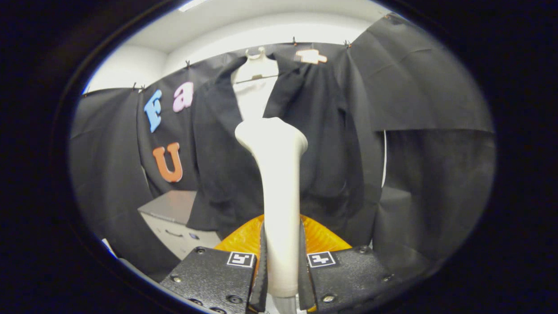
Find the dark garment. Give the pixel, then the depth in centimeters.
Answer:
(326,138), 29.4 centimeters

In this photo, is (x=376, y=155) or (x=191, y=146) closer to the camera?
(x=191, y=146)

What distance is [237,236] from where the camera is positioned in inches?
3.59

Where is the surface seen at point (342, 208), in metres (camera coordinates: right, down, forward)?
(0.146, 0.137, 0.293)

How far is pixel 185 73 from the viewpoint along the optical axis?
67.9 cm

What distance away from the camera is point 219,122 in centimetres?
28.7

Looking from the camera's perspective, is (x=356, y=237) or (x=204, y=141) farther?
(x=356, y=237)

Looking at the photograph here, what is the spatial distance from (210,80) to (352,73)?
0.84m

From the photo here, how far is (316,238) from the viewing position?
87mm

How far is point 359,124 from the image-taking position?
73.9cm

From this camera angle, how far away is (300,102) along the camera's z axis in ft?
0.97

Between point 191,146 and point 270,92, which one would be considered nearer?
point 270,92

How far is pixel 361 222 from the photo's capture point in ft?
2.57

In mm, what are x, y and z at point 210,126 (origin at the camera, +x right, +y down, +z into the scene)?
(-164, -81, 307)

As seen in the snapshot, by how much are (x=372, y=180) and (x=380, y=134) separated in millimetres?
316

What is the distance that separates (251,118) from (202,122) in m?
0.13

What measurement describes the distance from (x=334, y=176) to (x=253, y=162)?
17.6cm

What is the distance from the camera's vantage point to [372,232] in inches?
28.77

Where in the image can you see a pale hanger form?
[255,80]
